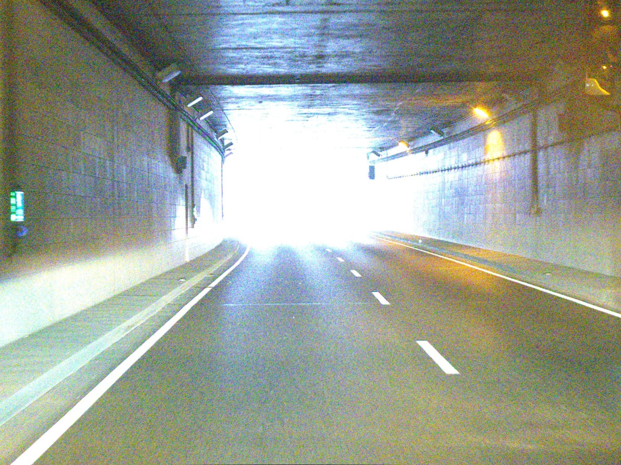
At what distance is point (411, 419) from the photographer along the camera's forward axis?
32.1ft

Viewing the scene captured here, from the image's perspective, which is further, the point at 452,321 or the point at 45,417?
the point at 452,321

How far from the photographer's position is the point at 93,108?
1834 cm

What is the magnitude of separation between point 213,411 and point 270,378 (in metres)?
1.97

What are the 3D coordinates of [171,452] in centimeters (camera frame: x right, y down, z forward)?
(-89, 139, 845)

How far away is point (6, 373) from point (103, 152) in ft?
27.6

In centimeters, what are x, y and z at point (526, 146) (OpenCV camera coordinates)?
(583, -232, 3596)

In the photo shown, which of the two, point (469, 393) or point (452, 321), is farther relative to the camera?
point (452, 321)

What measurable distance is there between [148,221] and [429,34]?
6169 millimetres

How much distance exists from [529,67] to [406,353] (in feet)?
55.1

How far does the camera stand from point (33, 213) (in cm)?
1412

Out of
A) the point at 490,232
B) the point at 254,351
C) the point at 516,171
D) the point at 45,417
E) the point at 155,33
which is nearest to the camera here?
the point at 45,417

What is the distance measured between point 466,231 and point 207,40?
25.9 metres

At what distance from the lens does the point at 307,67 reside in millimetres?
29177

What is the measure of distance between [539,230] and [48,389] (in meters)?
24.6

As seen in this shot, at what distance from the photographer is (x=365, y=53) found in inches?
1054

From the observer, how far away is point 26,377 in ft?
35.7

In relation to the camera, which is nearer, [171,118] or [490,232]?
[171,118]

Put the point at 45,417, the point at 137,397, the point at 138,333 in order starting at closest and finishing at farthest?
the point at 45,417
the point at 137,397
the point at 138,333

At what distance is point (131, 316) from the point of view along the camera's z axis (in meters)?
17.2

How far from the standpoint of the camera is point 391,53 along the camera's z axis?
26.8m

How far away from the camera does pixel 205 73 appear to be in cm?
3023

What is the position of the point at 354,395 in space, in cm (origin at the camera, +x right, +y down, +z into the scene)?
(36, 135, 1103)
